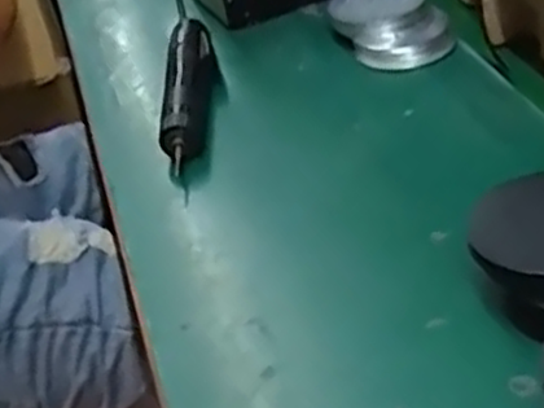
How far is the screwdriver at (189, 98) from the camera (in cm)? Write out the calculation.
Opposite edges: (195, 18), (177, 179)
True span across the view ≈ 14.4 cm
Span in the image = sqrt((195 - 177)^2 + (179 - 18)^2) = 162 px
Focal length ≈ 870 px
Distance = focal length * true span / span in the image = 870 * 14.4 / 162 = 77.3 cm
